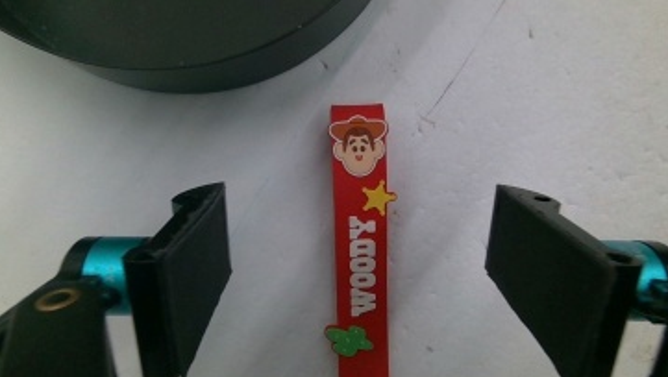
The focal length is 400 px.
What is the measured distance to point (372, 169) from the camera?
0.12m

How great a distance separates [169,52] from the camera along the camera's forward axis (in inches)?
5.06

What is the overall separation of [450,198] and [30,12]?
0.15m

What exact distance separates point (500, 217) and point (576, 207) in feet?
0.21

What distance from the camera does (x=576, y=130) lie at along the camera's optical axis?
0.14 meters

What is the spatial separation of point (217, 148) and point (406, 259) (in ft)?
0.24

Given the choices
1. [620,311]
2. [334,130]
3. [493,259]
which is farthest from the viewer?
[334,130]

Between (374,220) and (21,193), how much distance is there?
115mm

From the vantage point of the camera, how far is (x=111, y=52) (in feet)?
0.42

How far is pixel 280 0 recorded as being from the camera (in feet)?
0.43

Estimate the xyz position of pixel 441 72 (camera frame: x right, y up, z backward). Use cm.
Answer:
(3.6, 3.9, -13.6)

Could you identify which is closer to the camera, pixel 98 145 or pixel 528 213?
pixel 528 213

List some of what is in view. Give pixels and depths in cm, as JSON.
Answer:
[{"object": "black tray", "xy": [158, 24], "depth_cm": 12.9}, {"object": "red strap", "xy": [358, 246], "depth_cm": 12.2}]

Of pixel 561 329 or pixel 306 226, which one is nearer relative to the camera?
pixel 561 329

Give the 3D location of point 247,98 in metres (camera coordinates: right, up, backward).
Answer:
(-0.029, 0.030, -0.132)

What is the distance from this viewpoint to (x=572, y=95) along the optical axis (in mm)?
139

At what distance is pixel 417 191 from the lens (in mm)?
135

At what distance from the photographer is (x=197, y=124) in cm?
13.0
